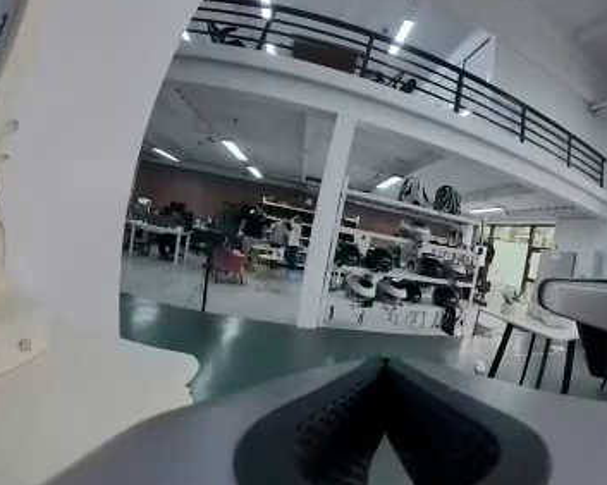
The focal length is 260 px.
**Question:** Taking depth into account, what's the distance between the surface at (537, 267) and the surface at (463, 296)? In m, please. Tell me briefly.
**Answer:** It comes to 2.99 m.

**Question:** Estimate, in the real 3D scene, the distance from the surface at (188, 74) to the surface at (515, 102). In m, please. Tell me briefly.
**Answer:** ~4.22 m

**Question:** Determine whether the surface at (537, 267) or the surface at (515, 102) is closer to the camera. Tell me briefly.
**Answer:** Going with the surface at (515, 102).

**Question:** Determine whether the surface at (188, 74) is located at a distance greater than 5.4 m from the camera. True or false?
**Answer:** false

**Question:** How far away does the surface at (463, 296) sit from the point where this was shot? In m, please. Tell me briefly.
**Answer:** That's 2.88 m.

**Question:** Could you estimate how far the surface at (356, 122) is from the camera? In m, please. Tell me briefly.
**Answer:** It's about 2.53 m away.

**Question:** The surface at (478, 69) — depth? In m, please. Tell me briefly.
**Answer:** Roughly 2.99 m from the viewpoint.

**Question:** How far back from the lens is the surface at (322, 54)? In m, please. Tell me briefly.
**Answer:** 2.68 m.

